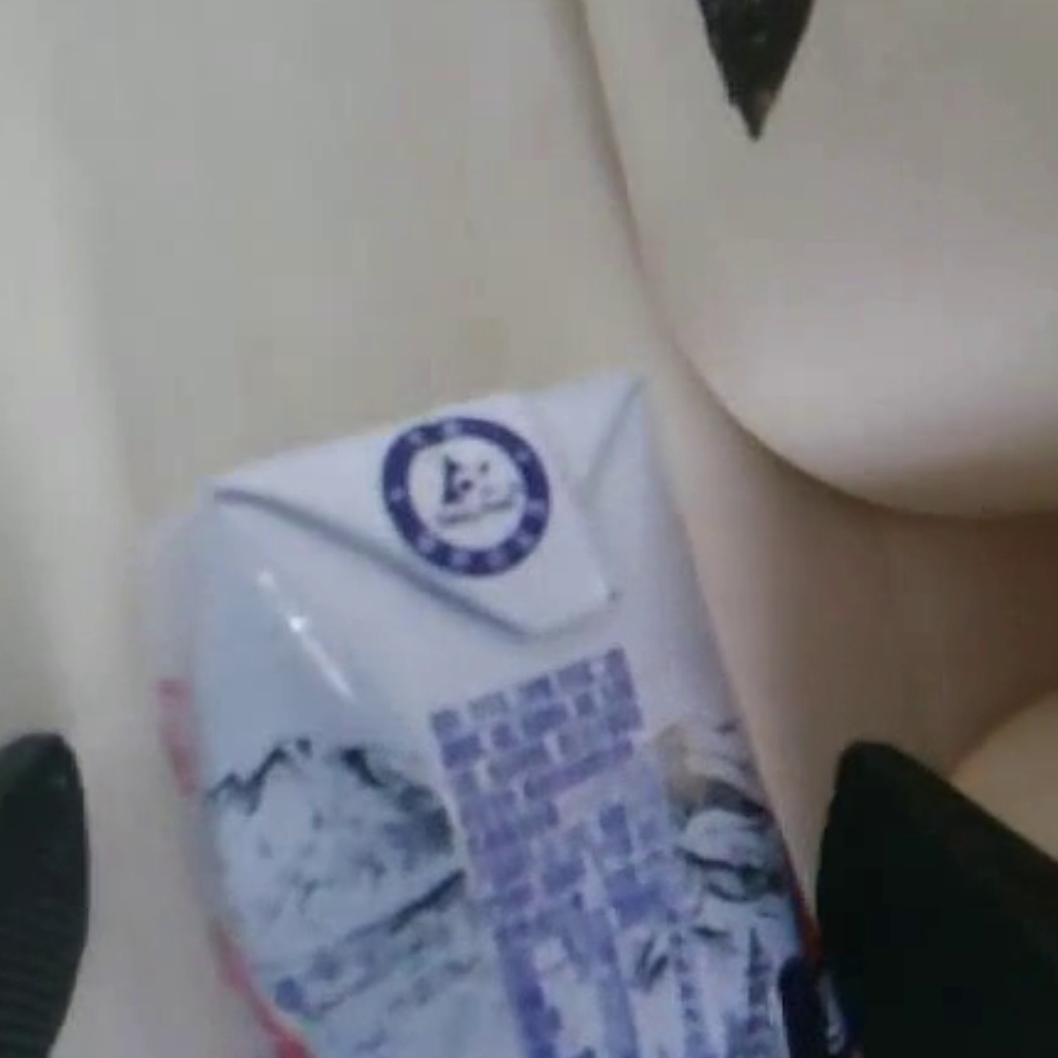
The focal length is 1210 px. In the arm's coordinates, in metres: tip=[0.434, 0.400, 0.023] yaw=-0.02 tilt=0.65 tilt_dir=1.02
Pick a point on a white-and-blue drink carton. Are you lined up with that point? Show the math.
White-and-blue drink carton: at (495, 776)
Where the gripper would land if lowered straight down: (460, 822)
Offset right in the image ≈ -0.010 m (as if seen from straight overhead; perspective puts the point's pixel right of the landing spot)
Offset up in the image ≈ 0.006 m
Image right, in the arm's axes = (cos(yaw), sin(yaw)) = (cos(-0.02), sin(-0.02)) = (1.000, -0.020)
Image up, in the arm's axes = (-sin(yaw), cos(yaw)) = (0.020, 1.000)
Move = offset right × image right + offset up × image up = -0.010 × (1.000, -0.020) + 0.006 × (0.020, 1.000) = (-0.010, 0.006) m
Goal = tip + move = (0.434, 0.400) + (-0.010, 0.006) = (0.424, 0.406) m
Distance to move = √((-0.010)² + 0.006²) = 0.012 m
Lined up (within 0.02 m)? 0.012 < 0.02, so yes
